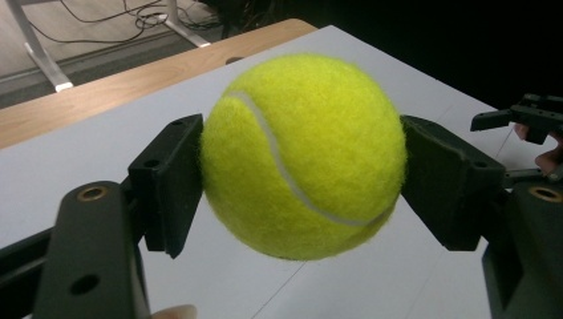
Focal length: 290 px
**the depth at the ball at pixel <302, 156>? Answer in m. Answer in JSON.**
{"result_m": 0.078}

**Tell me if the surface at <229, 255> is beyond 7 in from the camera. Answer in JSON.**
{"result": true}

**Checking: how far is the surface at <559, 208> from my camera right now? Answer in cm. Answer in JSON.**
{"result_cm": 6.4}

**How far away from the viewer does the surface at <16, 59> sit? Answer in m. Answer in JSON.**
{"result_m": 1.433}

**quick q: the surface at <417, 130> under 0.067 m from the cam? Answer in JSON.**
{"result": false}

